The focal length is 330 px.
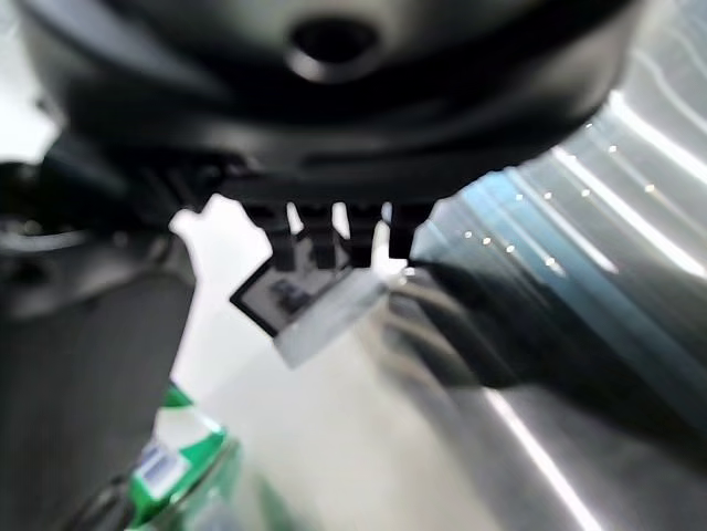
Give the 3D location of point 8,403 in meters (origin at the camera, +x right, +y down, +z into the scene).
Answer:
(-0.056, 0.021, 0.054)

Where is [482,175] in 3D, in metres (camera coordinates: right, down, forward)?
(0.026, -0.020, 0.066)

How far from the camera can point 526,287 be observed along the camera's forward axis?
0.144 metres

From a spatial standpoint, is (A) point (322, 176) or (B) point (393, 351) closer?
(A) point (322, 176)

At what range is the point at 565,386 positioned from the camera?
0.121 m

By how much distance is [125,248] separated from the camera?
0.200ft

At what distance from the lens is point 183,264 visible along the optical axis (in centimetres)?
7.2

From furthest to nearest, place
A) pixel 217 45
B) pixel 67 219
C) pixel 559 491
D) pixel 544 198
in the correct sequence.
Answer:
pixel 544 198 → pixel 559 491 → pixel 67 219 → pixel 217 45

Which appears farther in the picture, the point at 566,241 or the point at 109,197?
the point at 566,241

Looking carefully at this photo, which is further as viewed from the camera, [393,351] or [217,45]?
[393,351]

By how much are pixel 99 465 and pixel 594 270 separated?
169mm

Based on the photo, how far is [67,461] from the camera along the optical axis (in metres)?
0.068

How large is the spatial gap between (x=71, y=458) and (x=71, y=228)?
0.155 feet

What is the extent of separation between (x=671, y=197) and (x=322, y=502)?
190 mm

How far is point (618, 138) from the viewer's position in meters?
0.139

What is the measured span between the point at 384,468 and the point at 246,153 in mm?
141

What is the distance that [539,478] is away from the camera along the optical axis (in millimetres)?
114

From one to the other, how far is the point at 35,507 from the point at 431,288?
0.155m

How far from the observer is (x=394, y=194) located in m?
0.070

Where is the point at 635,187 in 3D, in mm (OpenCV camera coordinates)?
(111, -35, 130)

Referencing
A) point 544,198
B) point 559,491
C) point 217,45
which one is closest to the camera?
point 217,45

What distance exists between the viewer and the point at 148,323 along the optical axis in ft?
0.227

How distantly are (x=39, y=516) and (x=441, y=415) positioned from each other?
0.127m
